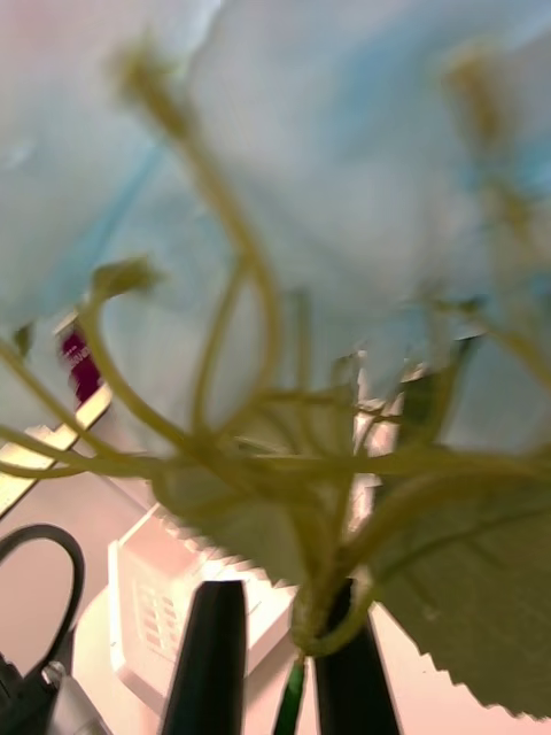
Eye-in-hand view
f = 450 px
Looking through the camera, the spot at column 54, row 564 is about 2.2 metres away.
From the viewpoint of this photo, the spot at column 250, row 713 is 0.4 metres away.
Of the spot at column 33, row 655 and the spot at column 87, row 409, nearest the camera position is the spot at column 87, row 409.
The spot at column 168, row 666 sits 0.5 metres from the camera.
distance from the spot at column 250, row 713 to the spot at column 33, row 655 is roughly 2.4 metres
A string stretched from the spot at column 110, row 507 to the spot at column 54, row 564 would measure 0.4 metres.
